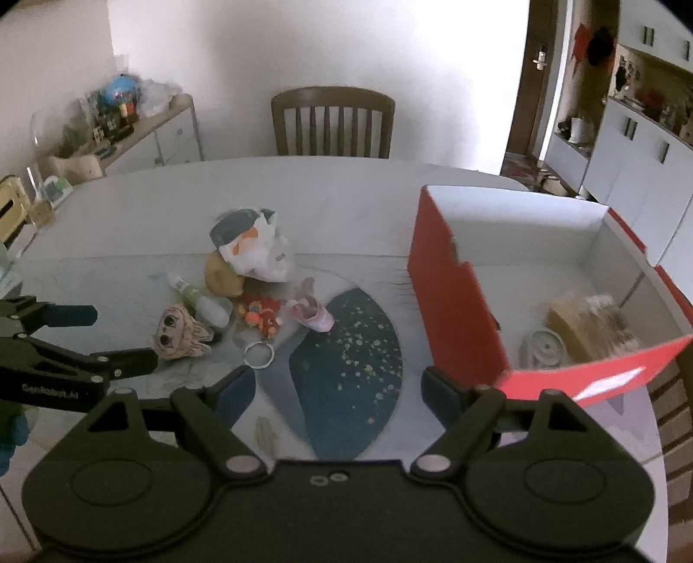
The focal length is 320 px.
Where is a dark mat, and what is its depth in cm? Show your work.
Pixel: (347, 373)
Edge pixels: (294, 388), (402, 360)
Size in the image = sqrt((402 - 294)^2 + (388 - 360)^2) = 112 px
Physical size ≈ 9.9 cm
Distance from the camera = focal length * physical size / size in the image = 320 * 9.9 / 112 = 28.3 cm
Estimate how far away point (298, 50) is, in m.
0.89
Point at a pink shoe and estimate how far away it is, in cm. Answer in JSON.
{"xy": [312, 314], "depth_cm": 30.1}
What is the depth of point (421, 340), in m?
0.30
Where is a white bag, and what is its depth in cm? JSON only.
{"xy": [256, 256], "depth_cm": 29.5}
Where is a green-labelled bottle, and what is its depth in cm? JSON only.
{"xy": [195, 299], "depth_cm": 28.9}
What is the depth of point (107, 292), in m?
0.34
